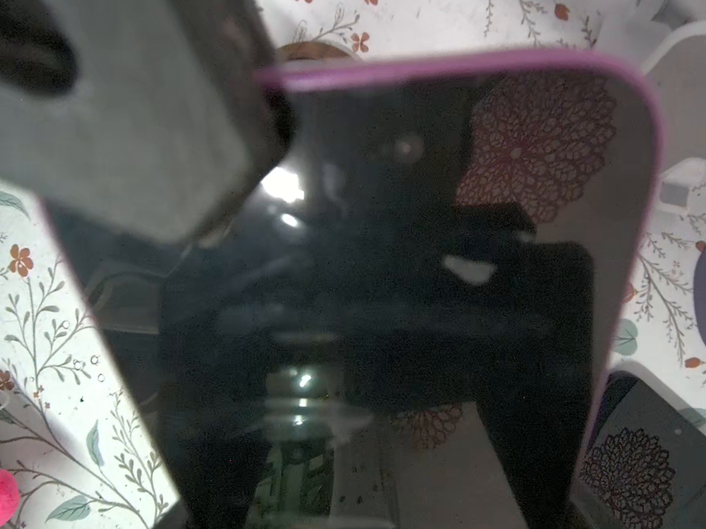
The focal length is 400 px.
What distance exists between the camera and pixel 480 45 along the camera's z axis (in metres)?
0.223

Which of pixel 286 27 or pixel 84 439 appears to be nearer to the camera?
pixel 286 27

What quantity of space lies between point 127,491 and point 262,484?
26.6 cm

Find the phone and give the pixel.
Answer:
[379,287]

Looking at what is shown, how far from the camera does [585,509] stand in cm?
7.4

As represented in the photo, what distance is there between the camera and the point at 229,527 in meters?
0.075

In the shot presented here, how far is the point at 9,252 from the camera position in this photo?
11.34 inches

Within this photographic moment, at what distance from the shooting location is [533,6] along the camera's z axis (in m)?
0.217

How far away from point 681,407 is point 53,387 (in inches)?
15.42

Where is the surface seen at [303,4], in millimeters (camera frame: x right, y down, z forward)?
(-28, -147, 243)

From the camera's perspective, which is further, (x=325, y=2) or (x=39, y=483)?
(x=39, y=483)

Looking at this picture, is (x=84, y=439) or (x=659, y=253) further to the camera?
(x=84, y=439)

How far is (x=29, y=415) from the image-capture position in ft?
0.949

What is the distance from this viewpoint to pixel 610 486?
0.209 metres

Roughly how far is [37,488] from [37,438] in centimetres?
3.2

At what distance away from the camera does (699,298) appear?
204mm

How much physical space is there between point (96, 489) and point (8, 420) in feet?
0.249

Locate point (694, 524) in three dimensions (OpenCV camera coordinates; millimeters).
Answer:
(188, 134, 201)
